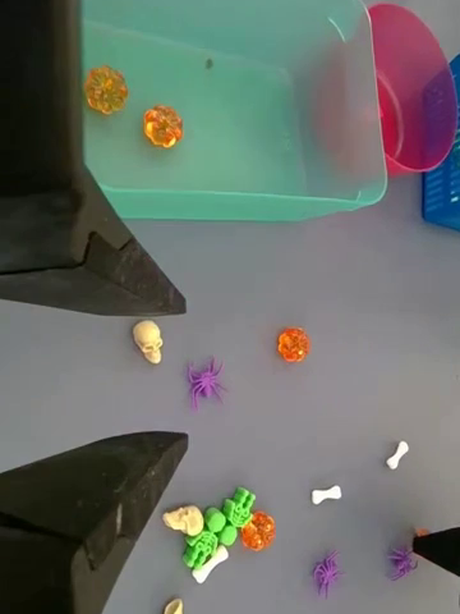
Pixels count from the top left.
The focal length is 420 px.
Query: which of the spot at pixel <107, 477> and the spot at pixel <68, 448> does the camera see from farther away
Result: the spot at pixel <68, 448>
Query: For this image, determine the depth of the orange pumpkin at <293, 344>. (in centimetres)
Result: 28.9 cm
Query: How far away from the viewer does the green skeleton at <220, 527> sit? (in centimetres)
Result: 24.5 cm
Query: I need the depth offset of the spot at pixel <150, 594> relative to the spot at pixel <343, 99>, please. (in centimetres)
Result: -5.1 cm
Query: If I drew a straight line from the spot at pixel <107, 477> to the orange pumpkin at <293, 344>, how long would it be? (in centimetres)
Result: 22.2 cm
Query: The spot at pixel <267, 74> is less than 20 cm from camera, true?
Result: no
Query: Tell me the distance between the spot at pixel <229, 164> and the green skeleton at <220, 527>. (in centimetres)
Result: 23.2 cm
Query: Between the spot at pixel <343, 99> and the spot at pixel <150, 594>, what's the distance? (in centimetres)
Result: 33.1 cm
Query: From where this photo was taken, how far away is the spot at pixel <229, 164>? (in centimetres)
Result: 28.3 cm
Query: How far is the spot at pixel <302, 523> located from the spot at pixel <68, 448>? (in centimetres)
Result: 17.4 cm
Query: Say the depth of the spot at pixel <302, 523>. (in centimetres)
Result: 28.7 cm
